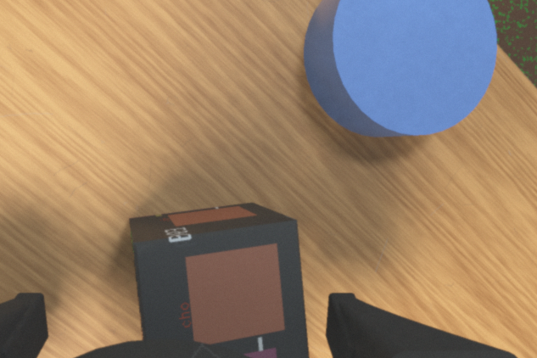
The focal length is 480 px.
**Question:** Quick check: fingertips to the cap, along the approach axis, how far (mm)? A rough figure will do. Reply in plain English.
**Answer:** Along where the gripper points, the separation between its tips and the cap is 31 millimetres.

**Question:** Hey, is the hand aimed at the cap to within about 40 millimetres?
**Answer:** no

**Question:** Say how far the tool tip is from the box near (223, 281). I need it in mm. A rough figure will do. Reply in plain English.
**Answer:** The gap between the jaw tips and the box is about 29 millimetres.

